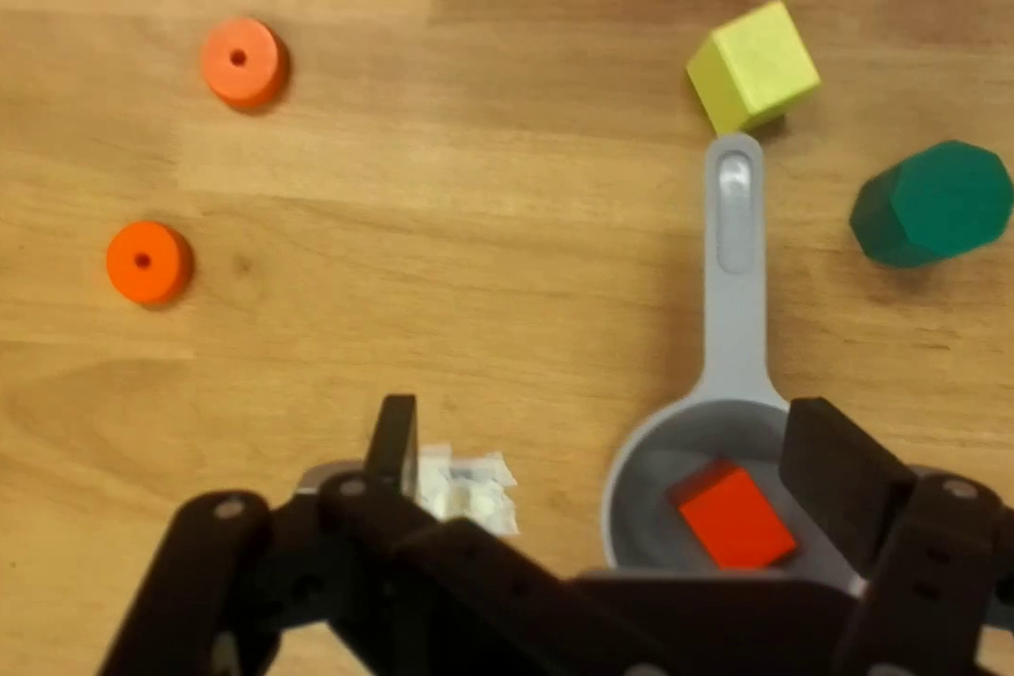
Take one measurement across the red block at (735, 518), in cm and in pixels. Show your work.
True size ≈ 2.7 cm
Endpoints: (701, 544), (764, 498)
Apparent size = √((764 - 701)² + (544 - 498)²) = 78 px
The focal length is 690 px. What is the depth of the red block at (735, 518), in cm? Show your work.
Distance from the camera = focal length · true size / apparent size = 690 · 2.7 / 78 = 23.9 cm
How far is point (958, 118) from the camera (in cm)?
27.0
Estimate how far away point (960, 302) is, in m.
0.270
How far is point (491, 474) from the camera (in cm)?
29.4
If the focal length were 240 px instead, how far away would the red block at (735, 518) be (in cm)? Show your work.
Distance from the camera = focal length · true size / apparent size = 240 · 2.7 / 78 = 8.3 cm
